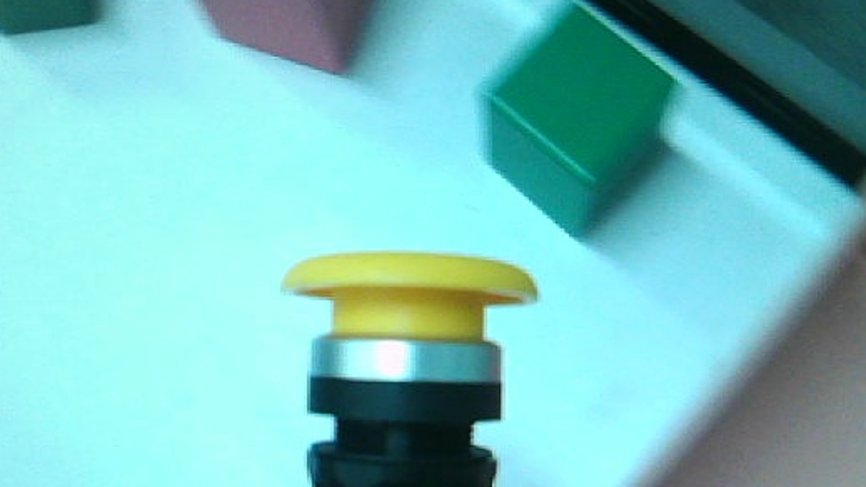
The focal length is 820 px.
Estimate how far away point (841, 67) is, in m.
0.279
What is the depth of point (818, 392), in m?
0.295
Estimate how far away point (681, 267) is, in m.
0.314
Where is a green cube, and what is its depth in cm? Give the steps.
Pixel: (576, 109)
Edge pixels: (515, 184), (631, 46)
Size in pixels = sqrt((631 - 515)**2 + (184 - 46)**2) = 180 px
Physical size ~ 6.2 cm
Depth = focal length * physical size / size in pixels = 820 * 6.2 / 180 = 28.2 cm
